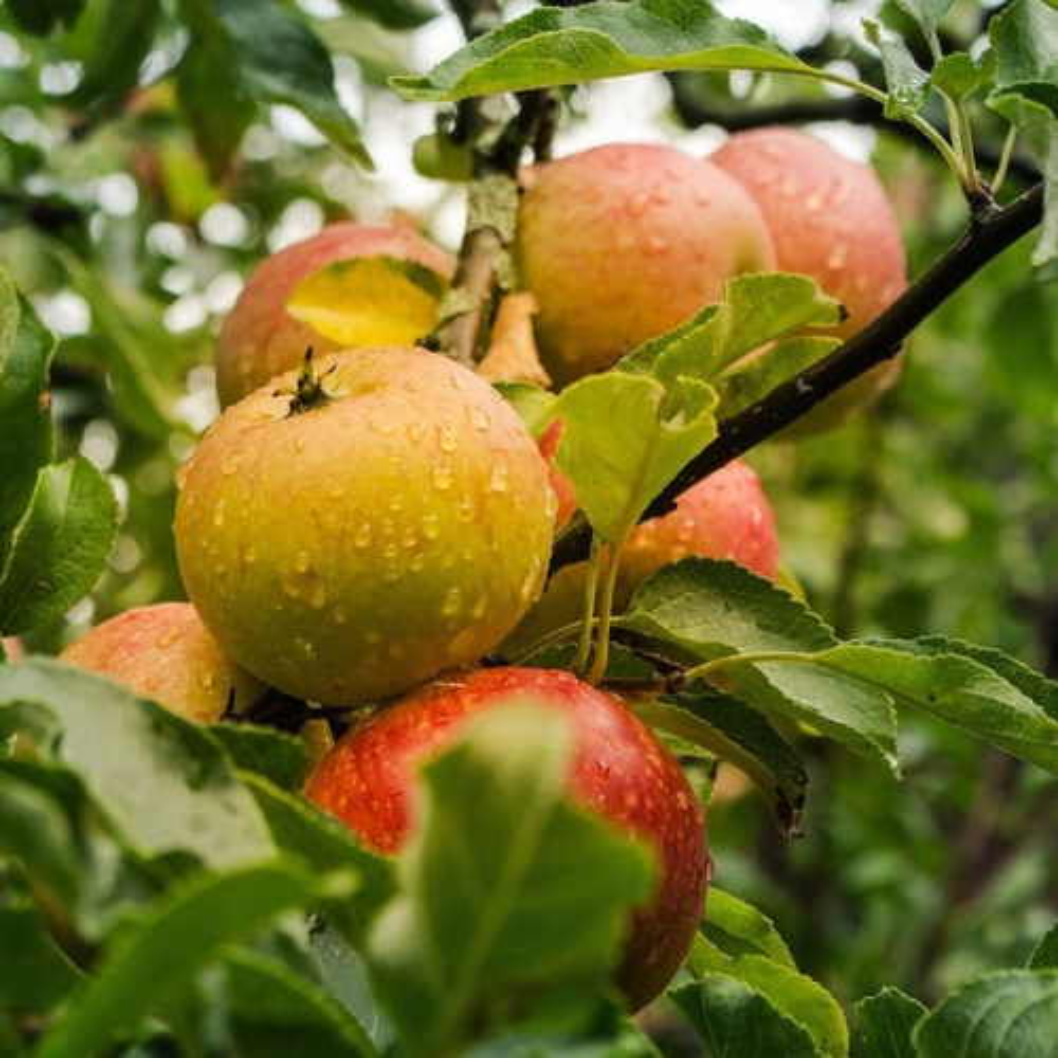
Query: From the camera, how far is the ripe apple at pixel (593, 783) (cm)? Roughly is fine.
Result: 43 centimeters
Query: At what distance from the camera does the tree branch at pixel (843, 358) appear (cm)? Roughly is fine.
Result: 48 centimeters
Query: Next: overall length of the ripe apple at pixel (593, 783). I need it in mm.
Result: 72 millimeters
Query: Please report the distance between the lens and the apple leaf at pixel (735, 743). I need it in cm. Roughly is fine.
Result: 49 centimeters
